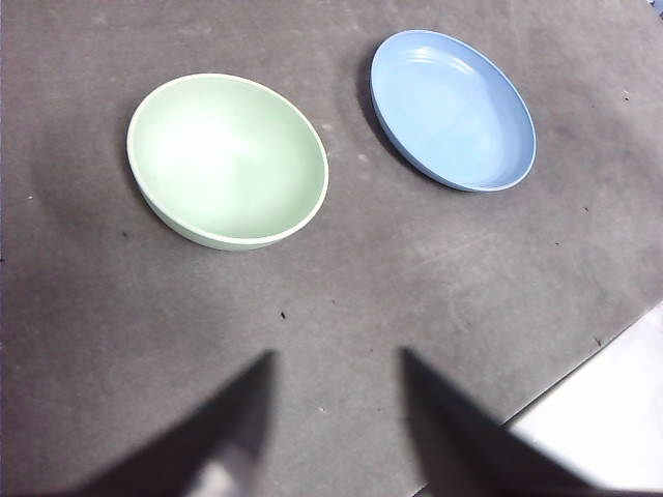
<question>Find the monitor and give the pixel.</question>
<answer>I can't spot any monitor.</answer>
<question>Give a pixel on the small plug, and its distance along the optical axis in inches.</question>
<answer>I can't tell, because I don't see any small plug.</answer>
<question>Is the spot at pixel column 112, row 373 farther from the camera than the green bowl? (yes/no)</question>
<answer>No</answer>
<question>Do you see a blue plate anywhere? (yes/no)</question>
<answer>Yes</answer>
